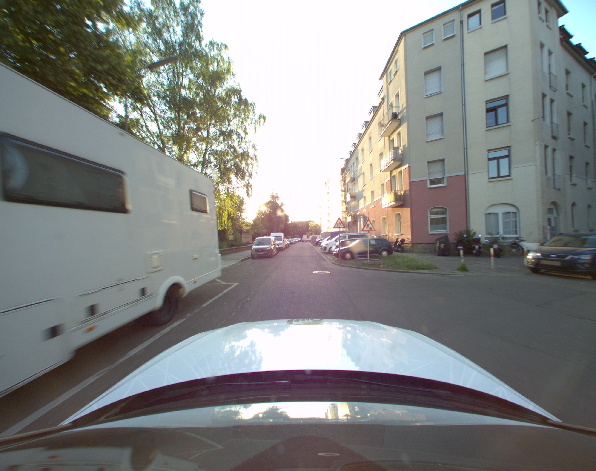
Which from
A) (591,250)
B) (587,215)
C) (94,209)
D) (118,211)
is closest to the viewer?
(94,209)

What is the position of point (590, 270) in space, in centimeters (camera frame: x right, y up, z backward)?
(928, -116, -719)

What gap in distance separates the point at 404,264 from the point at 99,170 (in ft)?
36.0

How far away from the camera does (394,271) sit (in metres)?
10.0

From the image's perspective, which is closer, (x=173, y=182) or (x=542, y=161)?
(x=173, y=182)

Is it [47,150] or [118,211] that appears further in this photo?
[118,211]

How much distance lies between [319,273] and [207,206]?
5.59m

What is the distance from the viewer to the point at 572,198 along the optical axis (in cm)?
1674

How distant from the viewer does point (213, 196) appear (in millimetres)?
6328

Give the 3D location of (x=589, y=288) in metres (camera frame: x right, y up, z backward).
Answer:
(7.96, -1.49, -6.18)

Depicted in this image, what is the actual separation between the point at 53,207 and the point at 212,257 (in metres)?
3.82

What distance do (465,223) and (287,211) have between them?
54.1 meters

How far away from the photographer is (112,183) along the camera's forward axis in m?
3.13

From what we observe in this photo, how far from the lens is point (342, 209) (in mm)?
43036

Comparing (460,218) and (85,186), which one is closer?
(85,186)

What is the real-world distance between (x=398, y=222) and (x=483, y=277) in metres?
13.0

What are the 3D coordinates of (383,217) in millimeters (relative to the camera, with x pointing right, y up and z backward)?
(8945, 1808, -24546)

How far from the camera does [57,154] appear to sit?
2.38 m

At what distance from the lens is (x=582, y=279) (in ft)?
24.1

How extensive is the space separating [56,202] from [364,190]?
31.9 meters

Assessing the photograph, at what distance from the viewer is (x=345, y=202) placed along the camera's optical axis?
43.1 meters

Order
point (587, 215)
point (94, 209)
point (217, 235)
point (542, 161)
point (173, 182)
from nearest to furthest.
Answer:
1. point (94, 209)
2. point (173, 182)
3. point (217, 235)
4. point (542, 161)
5. point (587, 215)

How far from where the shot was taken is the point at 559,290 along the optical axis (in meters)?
6.07
